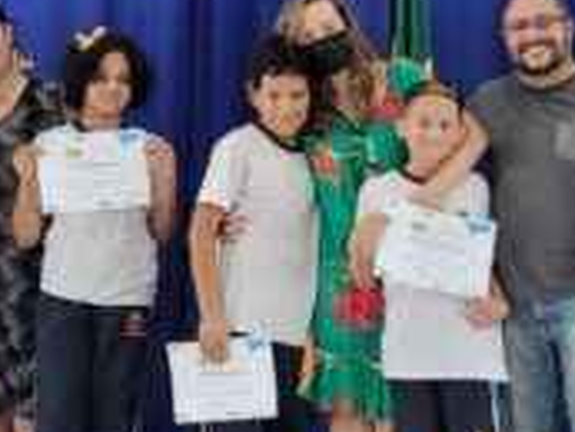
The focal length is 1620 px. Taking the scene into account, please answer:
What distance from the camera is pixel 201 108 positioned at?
4.38m

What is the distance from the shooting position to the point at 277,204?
3615 millimetres

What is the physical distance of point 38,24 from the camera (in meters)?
4.47

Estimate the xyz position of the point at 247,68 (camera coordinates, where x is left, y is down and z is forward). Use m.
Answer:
(0.10, -0.37, 4.02)

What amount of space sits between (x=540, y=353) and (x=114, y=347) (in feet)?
3.24

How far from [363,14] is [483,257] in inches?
43.8

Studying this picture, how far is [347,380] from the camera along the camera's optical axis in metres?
3.62

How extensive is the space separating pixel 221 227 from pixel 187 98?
0.82 metres

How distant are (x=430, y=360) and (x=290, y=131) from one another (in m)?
0.61

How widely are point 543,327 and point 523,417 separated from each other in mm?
221

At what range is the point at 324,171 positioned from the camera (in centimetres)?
366

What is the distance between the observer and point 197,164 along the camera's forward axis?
438cm

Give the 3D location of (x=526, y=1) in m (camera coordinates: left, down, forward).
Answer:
(-0.53, -0.48, 3.59)

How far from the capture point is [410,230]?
3.40 m

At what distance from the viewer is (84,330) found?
380 cm

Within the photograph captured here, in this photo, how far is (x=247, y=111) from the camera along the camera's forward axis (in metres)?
4.39

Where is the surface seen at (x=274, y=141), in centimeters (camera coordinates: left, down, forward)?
(3, -17, 365)
